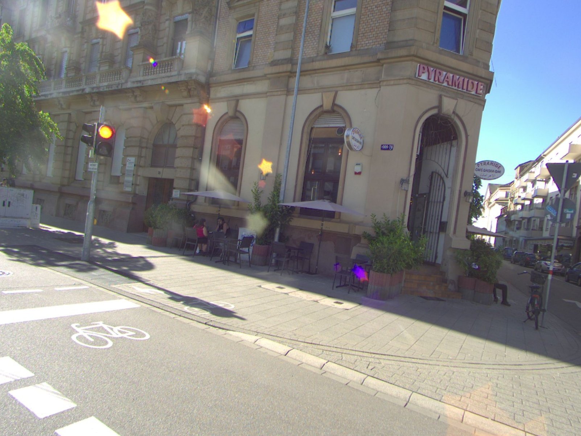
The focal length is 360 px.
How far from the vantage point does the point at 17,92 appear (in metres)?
13.9

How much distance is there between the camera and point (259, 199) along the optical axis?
39.2 ft

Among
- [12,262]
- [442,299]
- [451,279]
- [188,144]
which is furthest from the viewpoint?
[188,144]

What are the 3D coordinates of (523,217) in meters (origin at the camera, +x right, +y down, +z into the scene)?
(36.65, -0.08, 55.50)

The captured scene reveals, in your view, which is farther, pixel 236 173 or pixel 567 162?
pixel 236 173

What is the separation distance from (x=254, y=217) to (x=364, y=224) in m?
3.63

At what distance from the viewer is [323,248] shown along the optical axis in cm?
1103

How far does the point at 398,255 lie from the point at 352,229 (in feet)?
6.99

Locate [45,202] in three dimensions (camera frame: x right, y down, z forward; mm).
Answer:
(-14030, -830, 20848)

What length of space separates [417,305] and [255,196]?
6614 mm

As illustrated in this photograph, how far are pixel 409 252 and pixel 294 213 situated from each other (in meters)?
4.08

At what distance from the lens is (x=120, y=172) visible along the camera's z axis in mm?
17744

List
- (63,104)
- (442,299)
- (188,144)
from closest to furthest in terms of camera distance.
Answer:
(442,299) → (188,144) → (63,104)

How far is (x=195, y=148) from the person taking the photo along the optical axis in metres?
14.4

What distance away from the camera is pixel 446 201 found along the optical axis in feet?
35.4

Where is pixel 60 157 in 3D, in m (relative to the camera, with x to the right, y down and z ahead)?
(-12.61, -3.17, 20.02)

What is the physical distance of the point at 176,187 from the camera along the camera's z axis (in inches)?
578

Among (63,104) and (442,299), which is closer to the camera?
(442,299)

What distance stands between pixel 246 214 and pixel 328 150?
3.57m

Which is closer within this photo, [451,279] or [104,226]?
[451,279]

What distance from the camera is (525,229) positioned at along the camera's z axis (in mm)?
56640

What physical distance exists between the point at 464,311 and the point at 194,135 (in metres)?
11.2

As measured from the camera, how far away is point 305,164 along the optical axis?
1170cm
